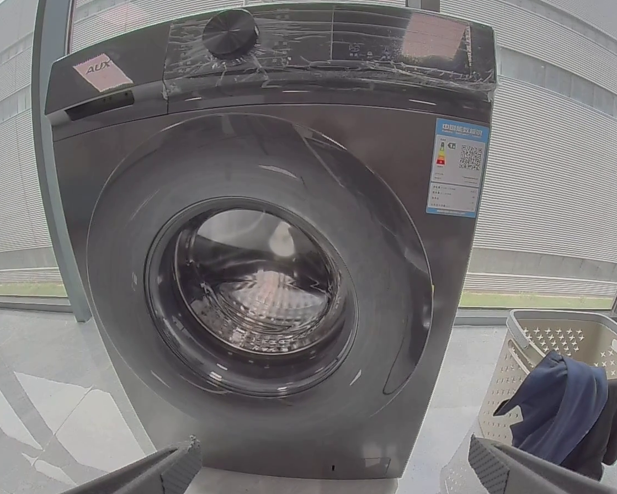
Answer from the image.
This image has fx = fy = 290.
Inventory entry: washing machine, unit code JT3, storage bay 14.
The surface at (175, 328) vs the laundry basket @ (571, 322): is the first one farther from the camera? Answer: No.
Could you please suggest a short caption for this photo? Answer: Front-loading washer beside a laundry basket
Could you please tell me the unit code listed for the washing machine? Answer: The unit code listed for the washing machine is JT3.
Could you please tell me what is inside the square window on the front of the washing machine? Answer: The window is actually round, and the metal drum can be seen through it.
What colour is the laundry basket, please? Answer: Beige or light grey
